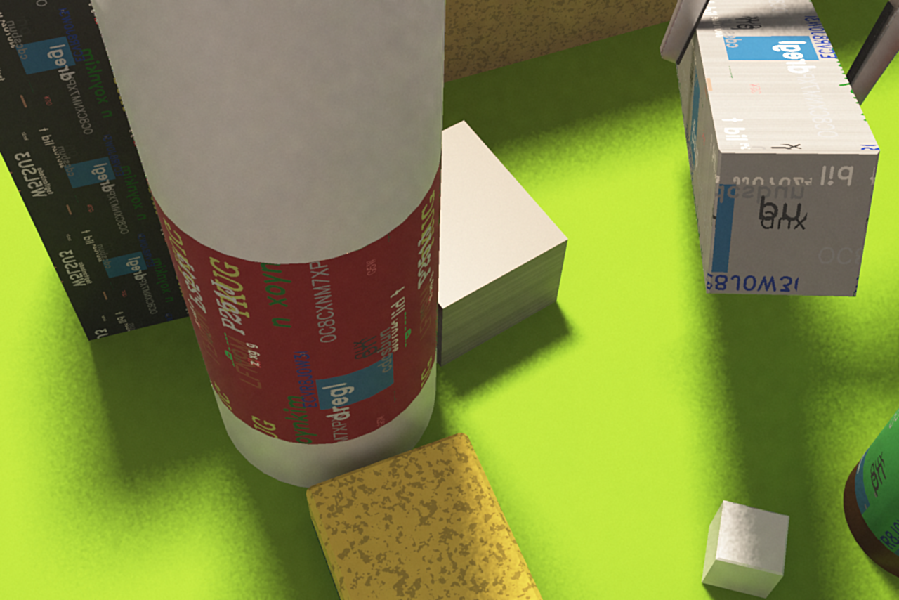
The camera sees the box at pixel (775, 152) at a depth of 311 millimetres.
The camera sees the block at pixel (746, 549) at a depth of 416 millimetres.
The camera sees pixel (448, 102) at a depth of 562 millimetres.
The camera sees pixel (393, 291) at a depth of 355 millimetres.
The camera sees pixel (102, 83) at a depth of 371 millimetres.
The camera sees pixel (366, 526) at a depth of 413 millimetres.
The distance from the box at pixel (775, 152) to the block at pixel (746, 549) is 167 millimetres.
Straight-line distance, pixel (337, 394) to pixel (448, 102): 217 millimetres.
